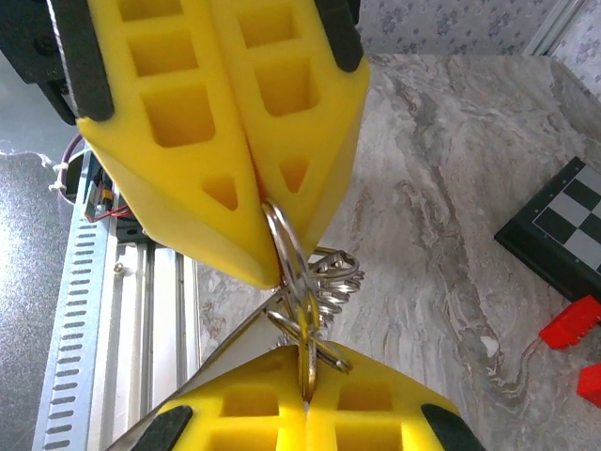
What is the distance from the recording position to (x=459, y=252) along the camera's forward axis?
43.9 centimetres

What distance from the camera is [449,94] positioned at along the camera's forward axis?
2.027 ft

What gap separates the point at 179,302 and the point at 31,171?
248 mm

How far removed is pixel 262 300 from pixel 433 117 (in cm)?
40.3

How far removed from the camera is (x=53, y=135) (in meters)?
0.459

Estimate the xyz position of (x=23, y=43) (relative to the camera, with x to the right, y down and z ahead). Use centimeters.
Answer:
(-7.0, -4.6, 9.2)

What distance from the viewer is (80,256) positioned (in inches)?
14.87

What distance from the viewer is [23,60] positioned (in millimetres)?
95

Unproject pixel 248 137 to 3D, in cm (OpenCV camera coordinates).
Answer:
(-0.9, -1.5, 6.1)

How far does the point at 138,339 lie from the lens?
340 mm

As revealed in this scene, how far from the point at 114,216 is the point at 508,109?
62.7cm

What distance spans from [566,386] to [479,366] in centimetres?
9.0

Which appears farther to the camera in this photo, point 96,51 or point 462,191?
point 462,191

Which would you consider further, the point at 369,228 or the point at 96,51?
the point at 369,228

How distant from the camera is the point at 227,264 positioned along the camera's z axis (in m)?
0.069

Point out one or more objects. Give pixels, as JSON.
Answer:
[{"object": "keyring", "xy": [299, 282]}]

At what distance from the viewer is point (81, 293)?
357 millimetres

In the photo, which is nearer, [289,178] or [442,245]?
[289,178]
